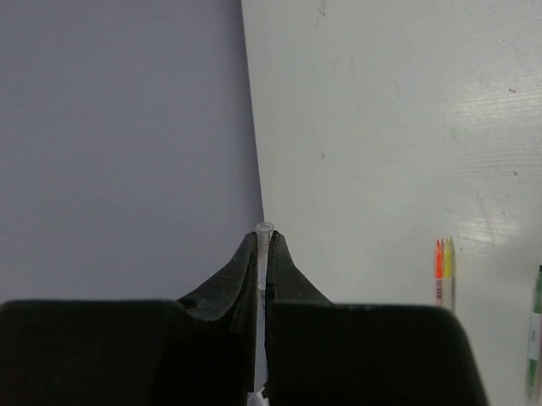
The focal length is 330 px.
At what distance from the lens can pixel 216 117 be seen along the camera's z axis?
0.71 m

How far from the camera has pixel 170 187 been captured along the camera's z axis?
674 millimetres

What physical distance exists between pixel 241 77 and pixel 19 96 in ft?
1.34

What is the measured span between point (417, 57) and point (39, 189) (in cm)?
61.1

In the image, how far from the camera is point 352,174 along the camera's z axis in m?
0.49

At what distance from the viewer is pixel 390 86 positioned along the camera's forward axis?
408 millimetres

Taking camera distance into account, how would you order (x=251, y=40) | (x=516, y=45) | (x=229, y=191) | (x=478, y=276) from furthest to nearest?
(x=229, y=191) → (x=251, y=40) → (x=478, y=276) → (x=516, y=45)

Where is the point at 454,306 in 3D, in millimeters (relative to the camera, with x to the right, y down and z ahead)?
(204, 122, 382)

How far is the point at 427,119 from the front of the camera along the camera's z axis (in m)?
0.38

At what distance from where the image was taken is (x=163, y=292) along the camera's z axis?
0.68 metres

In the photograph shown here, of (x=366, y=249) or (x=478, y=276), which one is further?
(x=366, y=249)

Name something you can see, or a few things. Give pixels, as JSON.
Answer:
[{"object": "clear pen cap", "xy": [264, 230]}]

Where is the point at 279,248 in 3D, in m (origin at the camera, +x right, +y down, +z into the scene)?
(0.000, 0.017, 0.124)

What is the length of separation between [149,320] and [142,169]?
663 millimetres

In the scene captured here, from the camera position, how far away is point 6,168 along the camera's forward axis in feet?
1.76

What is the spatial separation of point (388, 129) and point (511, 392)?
1.043 feet

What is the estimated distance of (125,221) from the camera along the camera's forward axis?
0.63m

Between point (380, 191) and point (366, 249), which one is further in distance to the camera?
point (366, 249)
